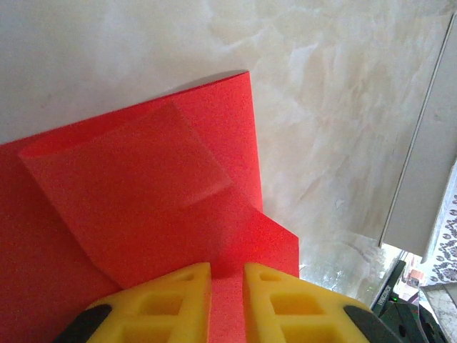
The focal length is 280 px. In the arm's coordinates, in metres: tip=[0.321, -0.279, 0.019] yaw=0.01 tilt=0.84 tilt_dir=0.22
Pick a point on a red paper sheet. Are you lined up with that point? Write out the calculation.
Red paper sheet: at (150, 204)
Where the gripper would land if lowered straight down: (219, 272)
Error right in the picture ≈ -0.023 m
Error up in the picture ≈ 0.032 m
Picture right, in the arm's axes = (cos(yaw), sin(yaw)) = (cos(0.01), sin(0.01)) = (1.000, 0.010)
Picture up, in the arm's axes = (-sin(yaw), cos(yaw)) = (-0.010, 1.000)
Move = error right · picture right + error up · picture up = -0.023 · (1.000, 0.010) + 0.032 · (-0.010, 1.000) = (-0.023, 0.032) m
Goal = tip + move = (0.321, -0.279) + (-0.023, 0.032) = (0.298, -0.247) m
Length of the move = √((-0.023)² + 0.032²) = 0.039 m
Lined up (within 0.02 m)? 0.039 ≥ 0.02, so no
